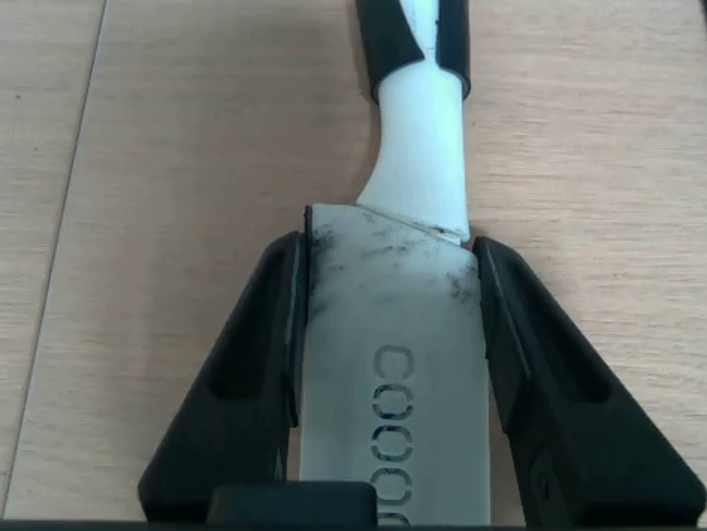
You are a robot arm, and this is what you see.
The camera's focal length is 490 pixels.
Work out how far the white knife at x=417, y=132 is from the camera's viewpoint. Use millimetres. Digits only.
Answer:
139
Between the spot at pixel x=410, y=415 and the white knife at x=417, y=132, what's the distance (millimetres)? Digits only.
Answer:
77
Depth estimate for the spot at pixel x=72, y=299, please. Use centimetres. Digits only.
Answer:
13.8
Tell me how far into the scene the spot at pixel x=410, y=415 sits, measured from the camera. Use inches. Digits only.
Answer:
4.5
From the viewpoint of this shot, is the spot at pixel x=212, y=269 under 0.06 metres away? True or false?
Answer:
false
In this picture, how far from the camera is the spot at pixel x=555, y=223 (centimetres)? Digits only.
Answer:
15.1
